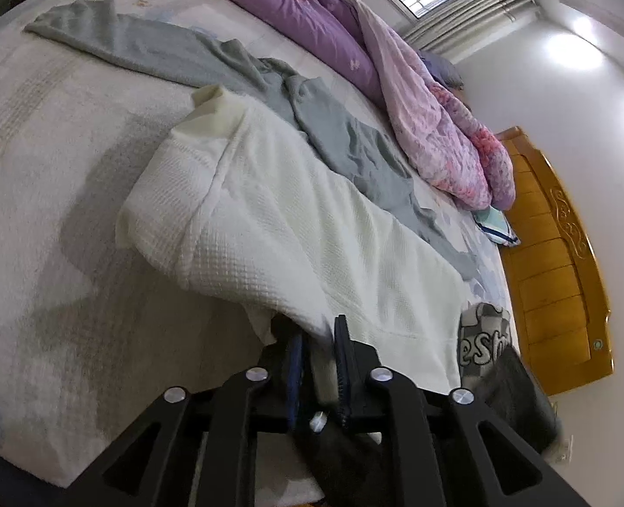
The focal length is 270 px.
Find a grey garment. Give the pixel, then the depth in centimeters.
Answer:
[329,123], 44.0 centimeters

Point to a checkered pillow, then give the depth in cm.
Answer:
[484,337], 47.2 cm

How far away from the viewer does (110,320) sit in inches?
6.03

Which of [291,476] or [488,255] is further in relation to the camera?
[488,255]

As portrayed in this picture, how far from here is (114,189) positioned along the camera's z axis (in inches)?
7.18

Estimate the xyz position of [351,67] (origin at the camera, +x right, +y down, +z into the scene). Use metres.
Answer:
(0.109, -0.523, 0.617)

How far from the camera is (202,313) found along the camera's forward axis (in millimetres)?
207

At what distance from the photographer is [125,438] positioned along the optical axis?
0.044 m

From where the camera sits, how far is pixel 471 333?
1.629 feet

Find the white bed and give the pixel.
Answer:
(50, 237)

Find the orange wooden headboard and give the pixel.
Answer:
[556, 280]

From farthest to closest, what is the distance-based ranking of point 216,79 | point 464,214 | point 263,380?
point 464,214
point 216,79
point 263,380

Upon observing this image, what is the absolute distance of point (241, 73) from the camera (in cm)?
33.9

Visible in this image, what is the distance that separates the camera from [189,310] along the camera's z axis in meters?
0.200

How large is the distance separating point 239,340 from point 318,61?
27.72 inches

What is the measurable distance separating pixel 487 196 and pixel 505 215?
1.974ft

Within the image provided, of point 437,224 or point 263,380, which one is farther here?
point 437,224

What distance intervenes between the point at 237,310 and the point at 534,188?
1.830 m

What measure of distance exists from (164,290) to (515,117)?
2.608 meters

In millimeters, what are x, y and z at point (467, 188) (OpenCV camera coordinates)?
(544, -230, 811)

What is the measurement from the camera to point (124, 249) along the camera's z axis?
17.8 cm

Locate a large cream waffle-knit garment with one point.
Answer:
(277, 232)
